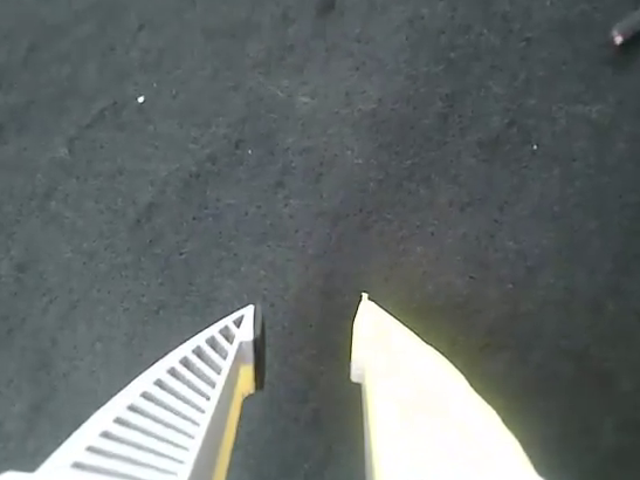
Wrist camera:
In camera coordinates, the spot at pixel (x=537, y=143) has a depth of 0.146m.
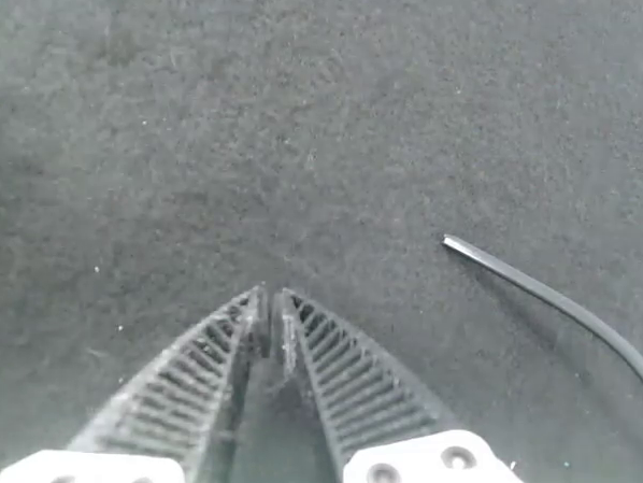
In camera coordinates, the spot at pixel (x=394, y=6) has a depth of 0.185m.
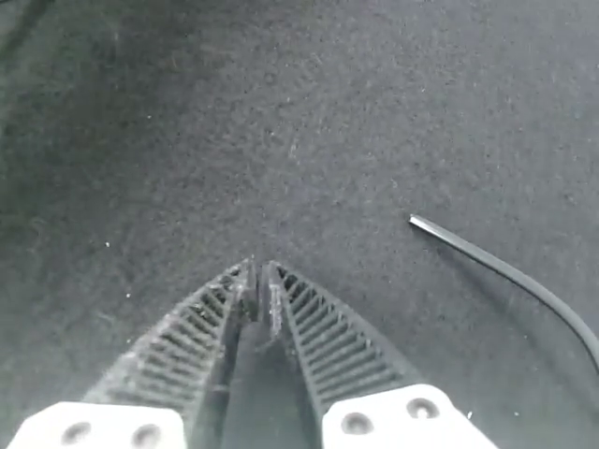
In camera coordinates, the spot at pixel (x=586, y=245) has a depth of 0.179m.
